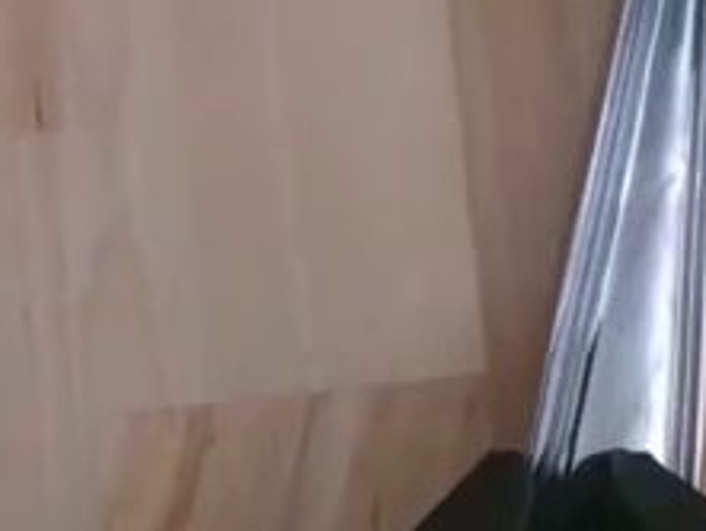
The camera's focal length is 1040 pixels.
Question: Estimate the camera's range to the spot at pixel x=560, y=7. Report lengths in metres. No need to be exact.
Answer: 0.09 m

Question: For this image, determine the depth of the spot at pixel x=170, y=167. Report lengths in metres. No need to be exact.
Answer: 0.09 m

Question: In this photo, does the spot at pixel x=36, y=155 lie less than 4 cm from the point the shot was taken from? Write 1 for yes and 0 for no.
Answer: 0

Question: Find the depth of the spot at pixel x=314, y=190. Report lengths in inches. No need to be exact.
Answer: 3 in

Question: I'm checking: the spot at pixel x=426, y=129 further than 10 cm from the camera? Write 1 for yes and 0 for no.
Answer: 0

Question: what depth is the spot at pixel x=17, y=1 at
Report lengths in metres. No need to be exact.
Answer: 0.09 m

